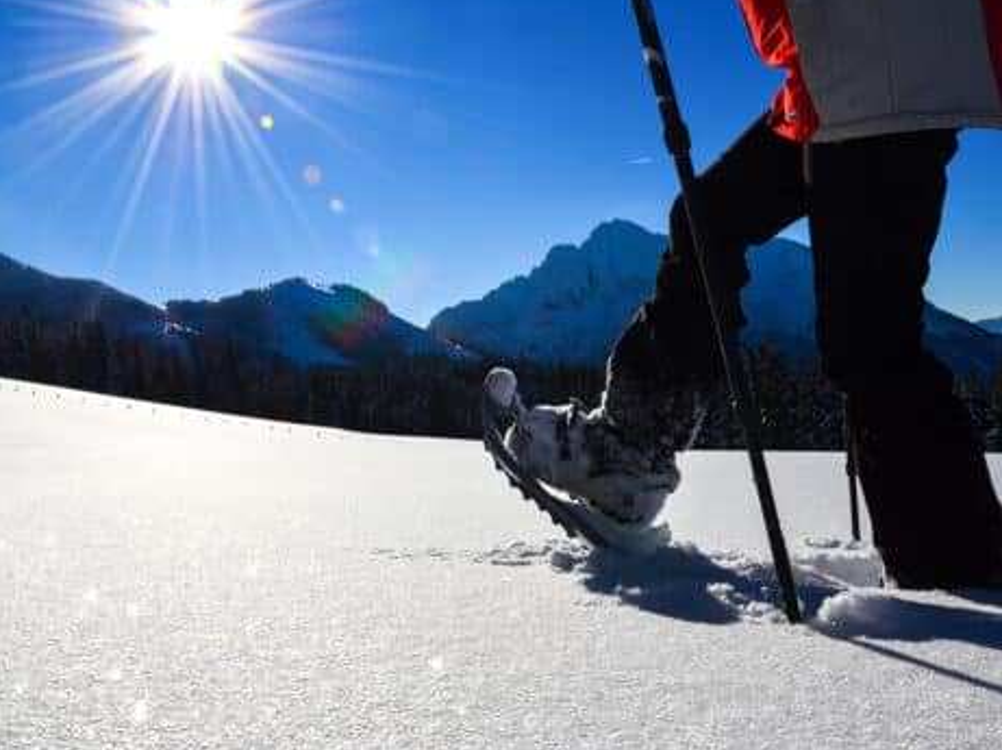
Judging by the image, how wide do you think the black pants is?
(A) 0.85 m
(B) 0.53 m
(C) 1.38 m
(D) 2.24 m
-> B
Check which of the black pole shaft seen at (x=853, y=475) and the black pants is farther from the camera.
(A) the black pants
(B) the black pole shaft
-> B
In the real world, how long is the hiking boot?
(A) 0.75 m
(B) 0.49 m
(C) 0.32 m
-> C
